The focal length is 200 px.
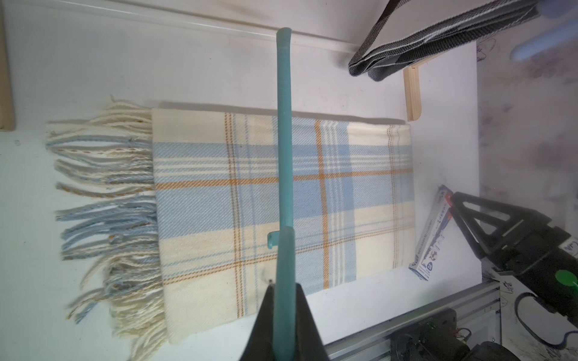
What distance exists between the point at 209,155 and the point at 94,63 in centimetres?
14.9

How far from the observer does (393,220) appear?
1.234 feet

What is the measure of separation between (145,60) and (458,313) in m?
0.756

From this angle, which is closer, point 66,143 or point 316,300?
point 66,143

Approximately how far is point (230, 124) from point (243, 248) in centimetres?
15.1

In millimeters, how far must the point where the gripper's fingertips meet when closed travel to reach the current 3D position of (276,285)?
25

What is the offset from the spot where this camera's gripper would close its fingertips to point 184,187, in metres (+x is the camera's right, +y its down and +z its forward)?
(-0.119, -0.040, 0.143)

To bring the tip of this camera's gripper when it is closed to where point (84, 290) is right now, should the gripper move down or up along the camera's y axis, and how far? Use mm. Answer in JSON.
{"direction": "down", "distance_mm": 61}

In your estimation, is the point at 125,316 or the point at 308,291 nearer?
the point at 125,316

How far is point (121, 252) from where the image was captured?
0.223m

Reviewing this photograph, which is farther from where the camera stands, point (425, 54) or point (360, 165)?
point (360, 165)

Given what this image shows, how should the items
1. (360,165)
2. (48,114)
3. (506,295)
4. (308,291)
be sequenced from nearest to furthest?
(48,114)
(308,291)
(360,165)
(506,295)

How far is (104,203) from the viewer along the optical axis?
22.0 centimetres

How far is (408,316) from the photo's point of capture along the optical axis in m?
0.408

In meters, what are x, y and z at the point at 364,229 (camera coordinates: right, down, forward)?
(0.136, 0.082, 0.349)

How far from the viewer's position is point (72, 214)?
209mm

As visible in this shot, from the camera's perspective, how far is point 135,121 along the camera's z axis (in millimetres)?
233

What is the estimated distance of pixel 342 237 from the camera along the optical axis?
332 mm

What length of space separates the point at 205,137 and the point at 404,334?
0.483 meters

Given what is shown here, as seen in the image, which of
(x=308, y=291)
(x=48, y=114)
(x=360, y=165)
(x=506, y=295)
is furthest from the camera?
(x=506, y=295)

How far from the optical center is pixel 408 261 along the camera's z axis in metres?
0.404

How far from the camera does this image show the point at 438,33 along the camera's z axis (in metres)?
0.211

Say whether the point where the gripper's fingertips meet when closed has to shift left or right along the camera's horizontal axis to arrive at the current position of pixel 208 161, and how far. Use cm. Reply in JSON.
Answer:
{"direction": "left", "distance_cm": 9.5}

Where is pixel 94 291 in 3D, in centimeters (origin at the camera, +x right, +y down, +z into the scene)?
(-20.4, 11.4, 21.6)

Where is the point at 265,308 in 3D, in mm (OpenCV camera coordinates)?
(-8, 46, 77)

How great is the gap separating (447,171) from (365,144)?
0.891 ft

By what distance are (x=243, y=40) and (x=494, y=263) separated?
42.8 centimetres
